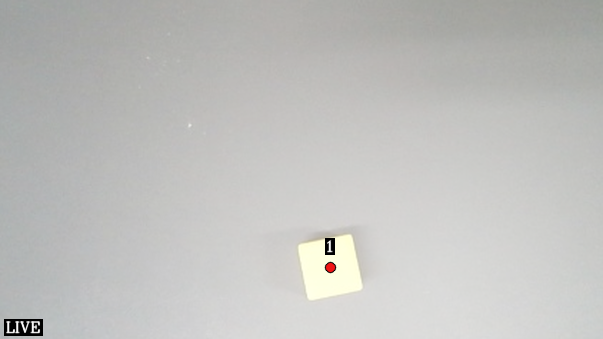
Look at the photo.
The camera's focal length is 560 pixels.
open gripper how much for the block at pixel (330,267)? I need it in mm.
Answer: 53 mm
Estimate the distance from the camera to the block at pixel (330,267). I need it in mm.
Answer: 491 mm
